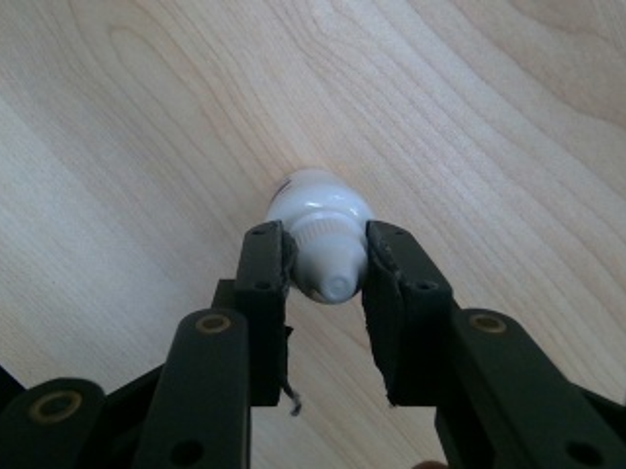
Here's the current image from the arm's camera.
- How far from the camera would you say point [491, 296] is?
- 171 mm
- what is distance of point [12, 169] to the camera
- 151 mm
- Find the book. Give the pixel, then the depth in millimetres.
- not in the image
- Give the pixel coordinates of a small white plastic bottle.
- [321, 243]
